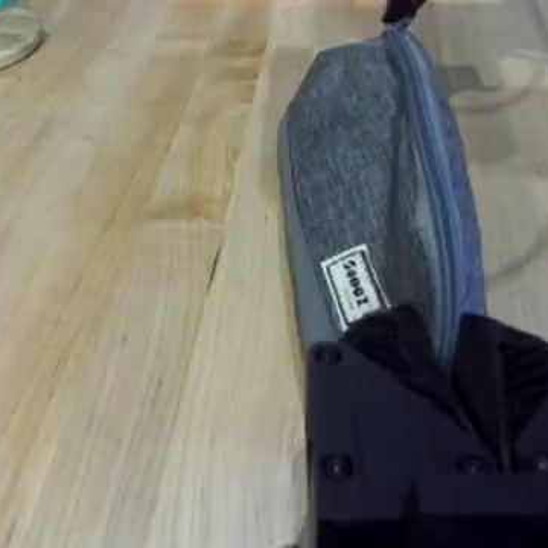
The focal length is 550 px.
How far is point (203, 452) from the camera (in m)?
0.22
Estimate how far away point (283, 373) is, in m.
0.25
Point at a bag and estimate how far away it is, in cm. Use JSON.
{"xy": [381, 218], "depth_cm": 20.5}
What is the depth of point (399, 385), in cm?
15.0
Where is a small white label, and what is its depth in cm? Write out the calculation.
Location: (350, 274)
Opposite edges: (333, 293), (376, 278)
Apparent size = √((376 − 333)² + (293 − 278)²) = 46 px
Real size ≈ 1.7 cm
Depth = focal length × real size / apparent size = 550 × 1.7 / 46 = 20.3 cm
